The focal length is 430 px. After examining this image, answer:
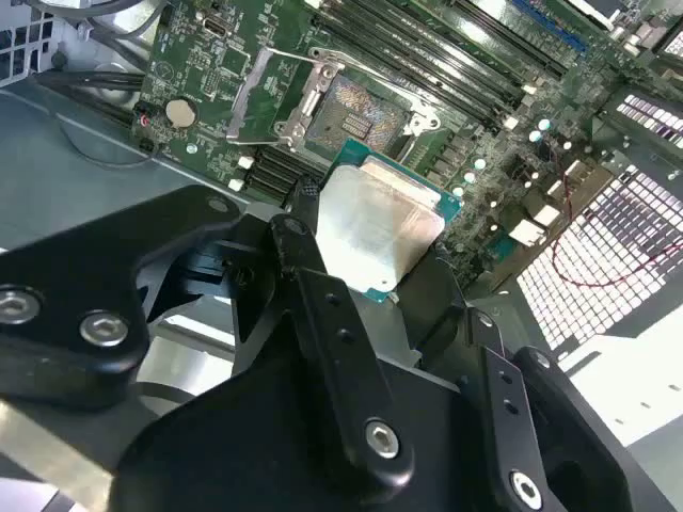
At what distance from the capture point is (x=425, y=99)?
0.288 m

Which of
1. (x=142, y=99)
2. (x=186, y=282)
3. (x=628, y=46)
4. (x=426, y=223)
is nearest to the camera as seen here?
(x=186, y=282)

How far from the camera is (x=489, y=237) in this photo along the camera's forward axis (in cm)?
35.3

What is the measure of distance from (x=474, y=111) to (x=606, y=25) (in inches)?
3.86

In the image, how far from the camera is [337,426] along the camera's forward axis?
0.062 m

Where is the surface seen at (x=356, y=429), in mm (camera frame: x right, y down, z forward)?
(3, 26, 62)

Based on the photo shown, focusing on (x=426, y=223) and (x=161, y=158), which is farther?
(x=161, y=158)

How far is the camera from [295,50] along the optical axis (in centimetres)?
27.4

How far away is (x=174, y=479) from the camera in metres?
0.053

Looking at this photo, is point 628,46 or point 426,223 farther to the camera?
point 628,46

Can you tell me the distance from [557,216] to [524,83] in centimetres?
9.8

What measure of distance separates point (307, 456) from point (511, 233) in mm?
290

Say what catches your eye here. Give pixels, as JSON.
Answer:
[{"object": "cpu cover", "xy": [243, 100]}]

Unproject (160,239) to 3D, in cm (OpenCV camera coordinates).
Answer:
(-3.5, -0.3, 8.3)

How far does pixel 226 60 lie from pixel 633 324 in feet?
0.958

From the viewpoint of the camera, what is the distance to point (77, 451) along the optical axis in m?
0.053

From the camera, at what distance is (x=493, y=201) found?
1.085 feet

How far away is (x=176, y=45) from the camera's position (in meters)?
0.274
